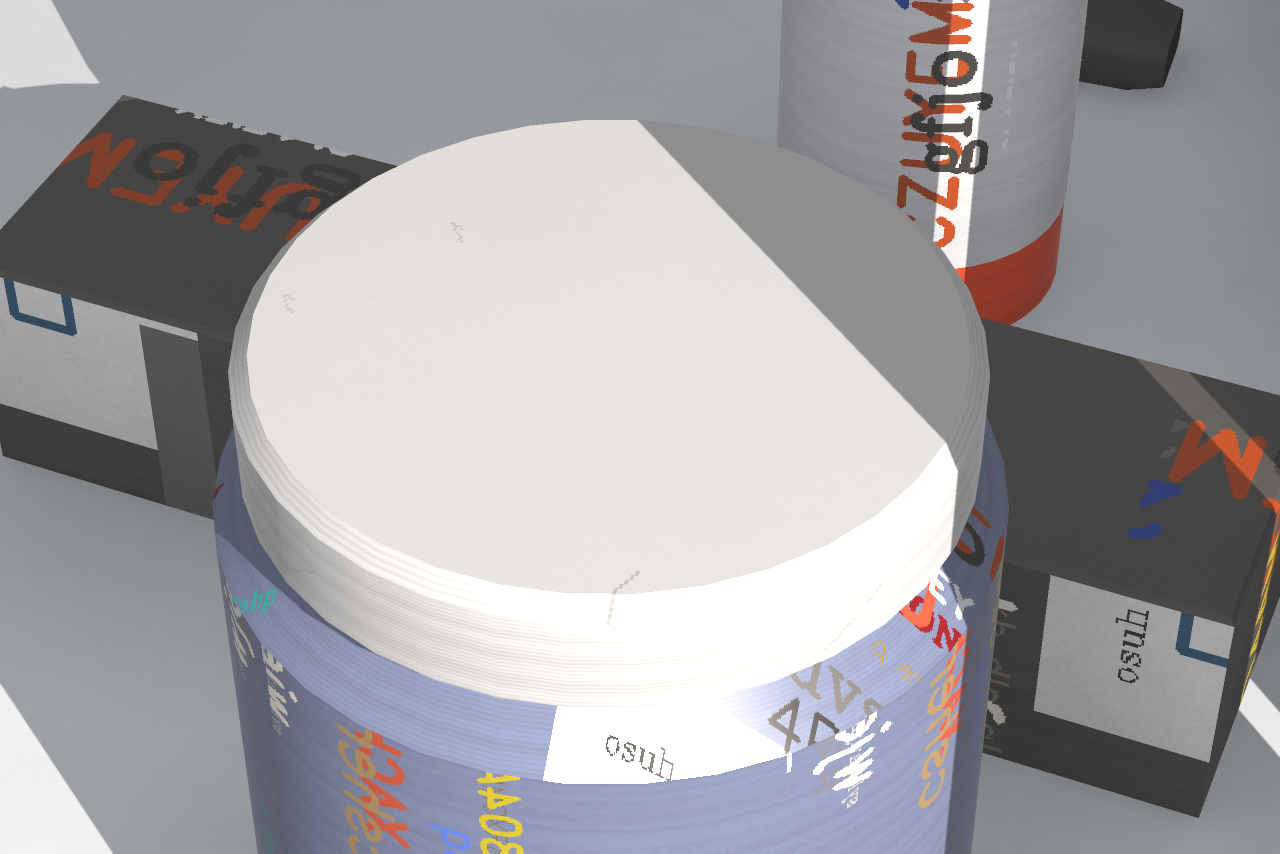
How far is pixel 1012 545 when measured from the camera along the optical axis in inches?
15.11

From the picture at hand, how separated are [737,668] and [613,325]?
0.132 ft

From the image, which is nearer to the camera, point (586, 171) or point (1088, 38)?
point (586, 171)

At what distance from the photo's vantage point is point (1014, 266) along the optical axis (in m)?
0.465

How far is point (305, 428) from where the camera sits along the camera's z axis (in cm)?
29.1

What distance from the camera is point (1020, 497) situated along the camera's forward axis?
1.280ft

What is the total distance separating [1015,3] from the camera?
1.409ft

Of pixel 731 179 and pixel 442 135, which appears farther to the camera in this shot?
pixel 442 135

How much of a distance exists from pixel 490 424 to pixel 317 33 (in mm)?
254

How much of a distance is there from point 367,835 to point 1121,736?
13.0 cm

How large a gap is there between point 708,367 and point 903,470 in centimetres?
2.3

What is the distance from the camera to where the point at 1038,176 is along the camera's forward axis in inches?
17.95

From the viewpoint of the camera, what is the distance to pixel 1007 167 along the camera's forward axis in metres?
0.450

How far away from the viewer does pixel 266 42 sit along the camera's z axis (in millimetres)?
530

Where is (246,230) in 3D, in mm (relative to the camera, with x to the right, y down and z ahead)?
(-56, -28, 431)

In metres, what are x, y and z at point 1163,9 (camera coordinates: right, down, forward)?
(0.089, -0.071, 0.519)

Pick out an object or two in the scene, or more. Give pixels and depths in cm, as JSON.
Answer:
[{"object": "jar", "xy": [611, 510], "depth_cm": 28.2}]

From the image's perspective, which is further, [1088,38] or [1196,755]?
[1088,38]
